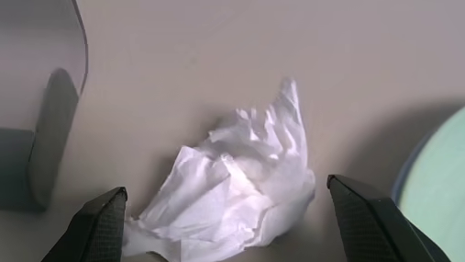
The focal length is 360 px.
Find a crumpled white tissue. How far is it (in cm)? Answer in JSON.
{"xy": [233, 190], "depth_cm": 13.0}
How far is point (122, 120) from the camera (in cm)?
16.6
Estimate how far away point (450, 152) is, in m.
0.143
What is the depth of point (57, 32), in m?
0.178
